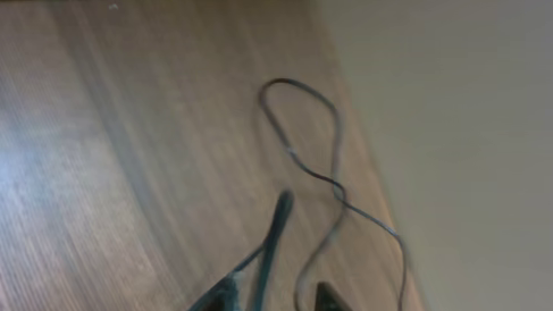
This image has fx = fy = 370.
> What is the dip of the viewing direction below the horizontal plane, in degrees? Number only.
54
